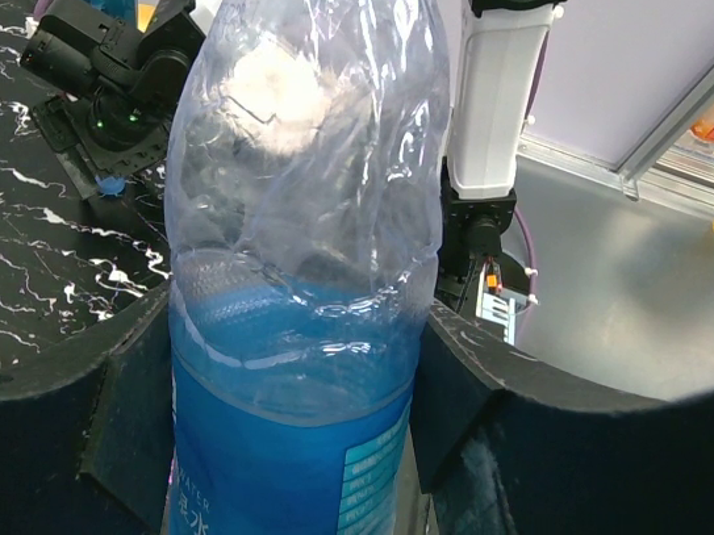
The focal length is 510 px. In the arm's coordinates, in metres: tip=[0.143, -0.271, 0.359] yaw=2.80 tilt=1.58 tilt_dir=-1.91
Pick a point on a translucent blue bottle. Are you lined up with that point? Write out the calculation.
Translucent blue bottle: at (304, 218)
Where the gripper would land if lowered vertically: (297, 290)
Gap right in the image ≈ -0.006 m
Gap up in the image ≈ -0.024 m, ignoring height (the point only appears above the landing spot because of the viewpoint)
Image right, in the arm's axes = (cos(yaw), sin(yaw)) = (cos(2.80), sin(2.80)) = (-0.942, 0.335)
Image up, in the arm's axes = (-sin(yaw), cos(yaw)) = (-0.335, -0.942)
Move = gap right * image right + gap up * image up = -0.006 * (-0.942, 0.335) + (-0.024) * (-0.335, -0.942) = (0.014, 0.021) m
Target = tip + move = (0.143, -0.271) + (0.014, 0.021) = (0.157, -0.250) m
Distance to move = sqrt(0.014^2 + 0.021^2) = 0.025 m
Lined up (within 0.02 m)? 0.025 >= 0.02, so no
